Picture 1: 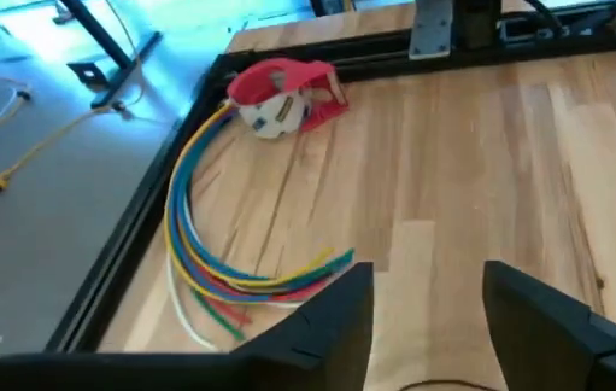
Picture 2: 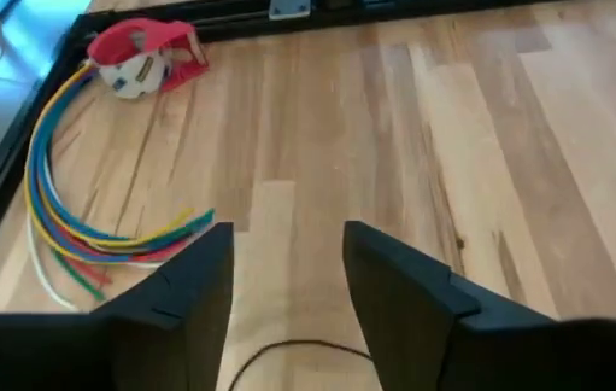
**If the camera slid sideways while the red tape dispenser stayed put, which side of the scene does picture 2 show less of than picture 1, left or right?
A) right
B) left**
B

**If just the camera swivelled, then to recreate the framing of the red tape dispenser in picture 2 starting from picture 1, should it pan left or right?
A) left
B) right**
B

